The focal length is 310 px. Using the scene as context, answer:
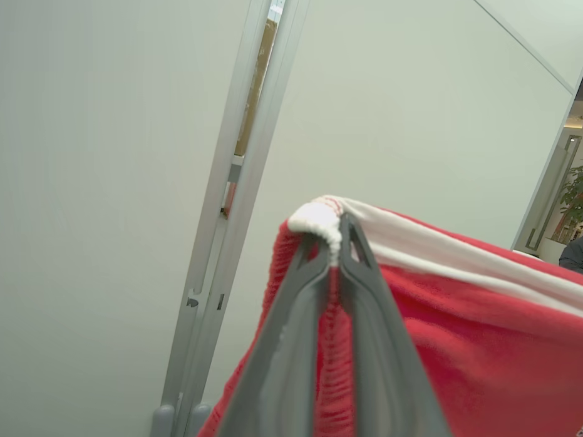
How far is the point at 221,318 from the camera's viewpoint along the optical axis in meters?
0.637

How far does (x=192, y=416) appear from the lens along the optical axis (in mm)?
680

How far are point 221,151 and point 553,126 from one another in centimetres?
101.2

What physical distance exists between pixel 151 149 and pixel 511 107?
3.069ft

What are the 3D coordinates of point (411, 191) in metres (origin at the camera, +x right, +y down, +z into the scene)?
(0.304, -0.070, 0.749)

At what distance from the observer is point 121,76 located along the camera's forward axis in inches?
18.43

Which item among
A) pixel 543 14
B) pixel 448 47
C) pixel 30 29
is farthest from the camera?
pixel 543 14

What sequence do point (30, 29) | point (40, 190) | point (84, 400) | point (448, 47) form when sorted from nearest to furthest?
1. point (30, 29)
2. point (40, 190)
3. point (84, 400)
4. point (448, 47)

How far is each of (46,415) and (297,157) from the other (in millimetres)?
654

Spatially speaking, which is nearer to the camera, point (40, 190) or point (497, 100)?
point (40, 190)

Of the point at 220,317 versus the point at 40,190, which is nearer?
the point at 40,190

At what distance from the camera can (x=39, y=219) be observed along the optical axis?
0.483m

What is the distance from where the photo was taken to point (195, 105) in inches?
20.36

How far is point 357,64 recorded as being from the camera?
1.945ft

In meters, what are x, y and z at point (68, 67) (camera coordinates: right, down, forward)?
(-0.312, -0.213, 0.442)

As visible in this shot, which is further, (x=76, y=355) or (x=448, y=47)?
(x=448, y=47)

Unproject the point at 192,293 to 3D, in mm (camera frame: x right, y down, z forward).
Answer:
(-186, 141, 609)

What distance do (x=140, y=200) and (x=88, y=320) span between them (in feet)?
0.741

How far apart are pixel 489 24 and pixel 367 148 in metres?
0.475

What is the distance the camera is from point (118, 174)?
0.504m

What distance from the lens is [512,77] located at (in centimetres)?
77.6

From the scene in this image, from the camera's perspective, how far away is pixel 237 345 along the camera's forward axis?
26.29 inches

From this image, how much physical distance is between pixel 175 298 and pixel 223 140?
0.308 m
